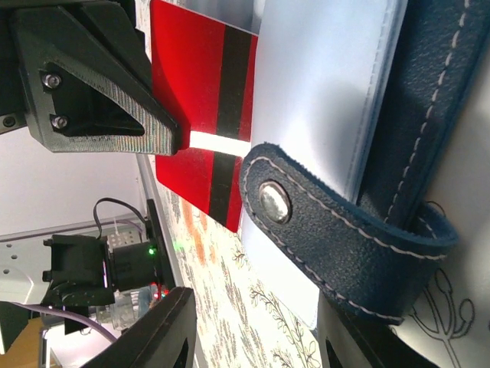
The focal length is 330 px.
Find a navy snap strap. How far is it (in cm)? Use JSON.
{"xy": [369, 261], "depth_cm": 5.6}
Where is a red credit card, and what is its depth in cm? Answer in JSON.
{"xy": [202, 50], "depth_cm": 11.3}
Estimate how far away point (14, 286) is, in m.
0.360
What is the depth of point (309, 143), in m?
0.081
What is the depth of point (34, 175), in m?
0.647
